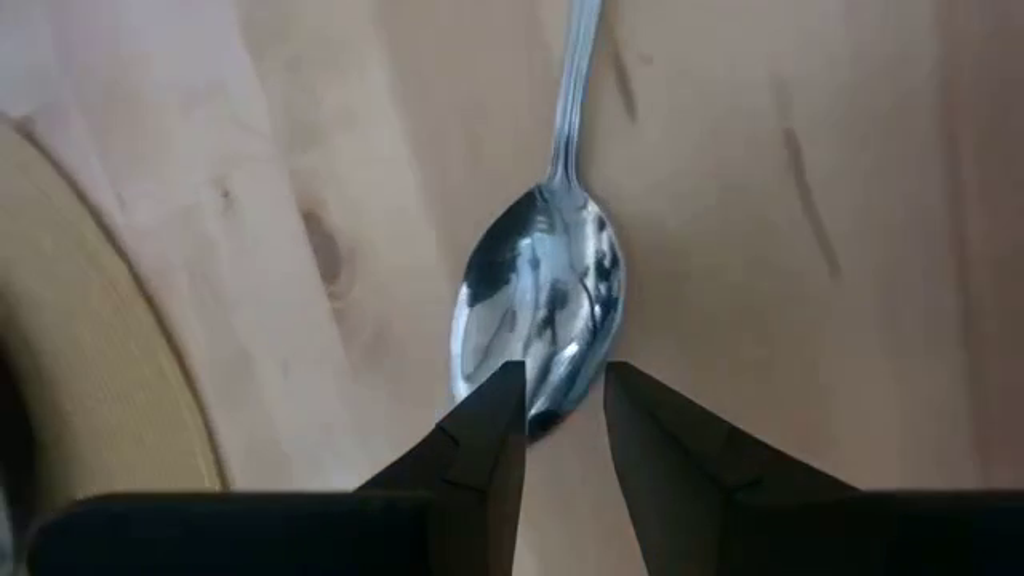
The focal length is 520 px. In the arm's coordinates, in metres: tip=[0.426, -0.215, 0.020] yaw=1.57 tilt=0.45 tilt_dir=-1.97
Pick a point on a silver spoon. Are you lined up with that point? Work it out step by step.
Silver spoon: at (544, 322)
Going straight down, the gripper lands at: (578, 369)
Offset right in the picture ≈ -0.008 m
Offset up in the picture ≈ 0.010 m
Picture right, in the arm's axes = (cos(yaw), sin(yaw)) = (cos(1.57), sin(1.57)) = (0.001, 1.000)
Picture up, in the arm's axes = (-sin(yaw), cos(yaw)) = (-1.000, 0.001)
Move = offset right × picture right + offset up × picture up = -0.008 × (0.001, 1.000) + 0.010 × (-1.000, 0.001) = (-0.010, -0.008) m
Target = tip + move = (0.426, -0.215) + (-0.010, -0.008) = (0.416, -0.223) m
Distance to move = √((-0.010)² + (-0.008)²) = 0.013 m
Lined up (within 0.02 m)? 0.013 < 0.02, so yes
